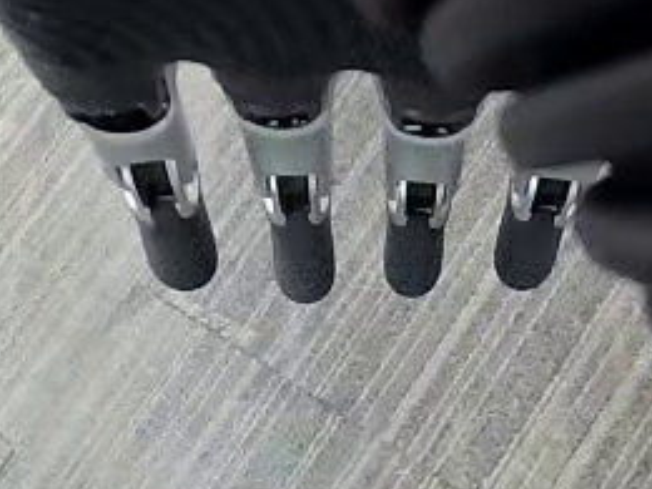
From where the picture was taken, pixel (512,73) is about 6.4 cm away.
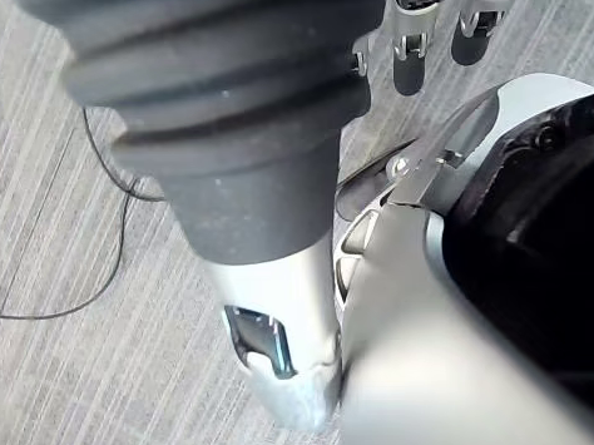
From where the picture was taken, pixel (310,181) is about 6.3 cm away.
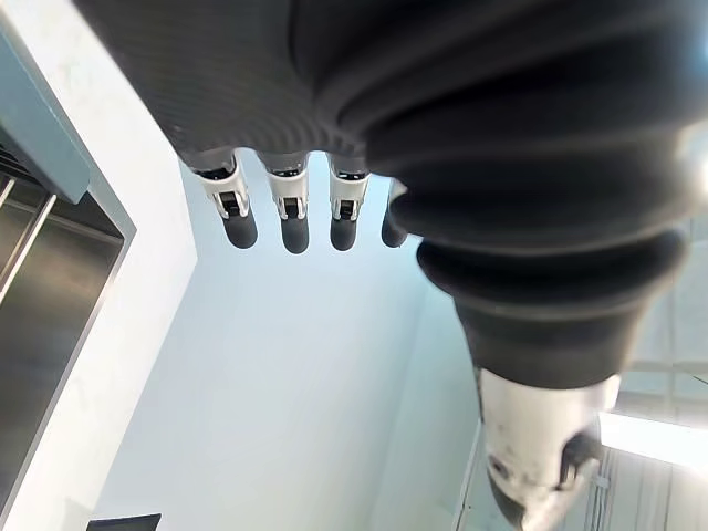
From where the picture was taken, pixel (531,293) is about 6.1 cm away.
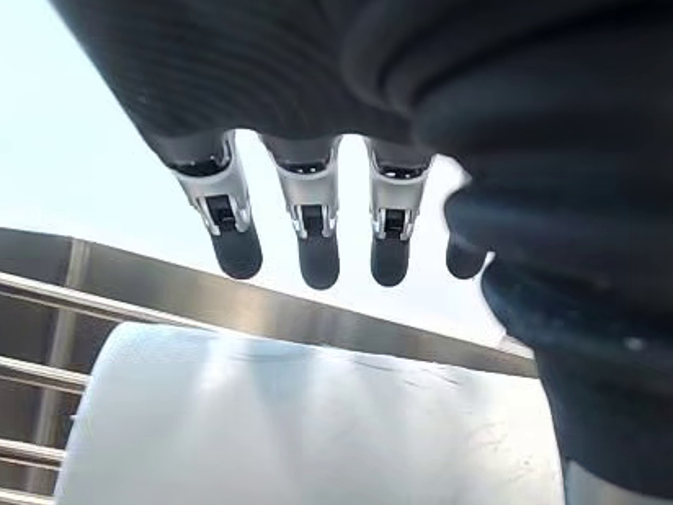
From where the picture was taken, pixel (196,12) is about 7.4 cm away.
